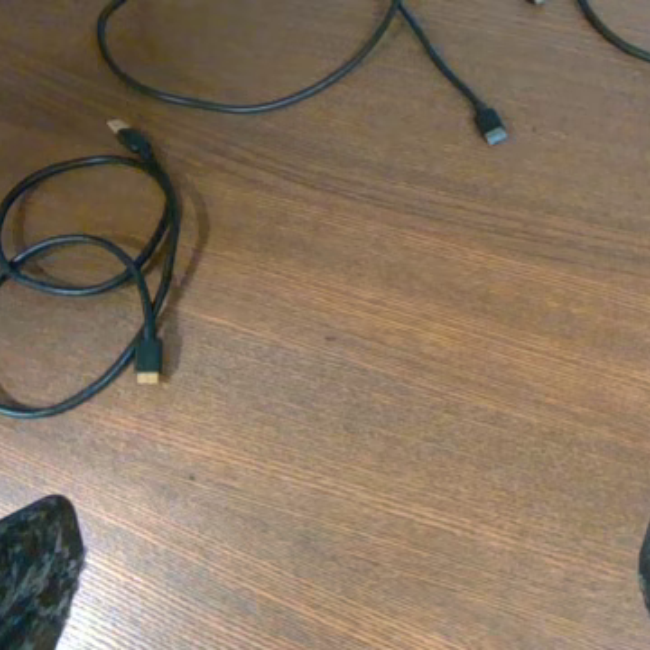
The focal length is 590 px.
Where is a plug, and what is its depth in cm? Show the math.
Position in the image: (148, 351)
Edge pixels: (148, 338), (148, 383)
Span in the image = 383 - 338 = 45 px
Real span ≈ 2.7 cm
Depth = focal length · real span / span in the image = 590 · 2.7 / 45 = 35.4 cm
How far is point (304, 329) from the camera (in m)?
0.358
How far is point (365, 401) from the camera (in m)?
0.338
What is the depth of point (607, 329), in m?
0.345
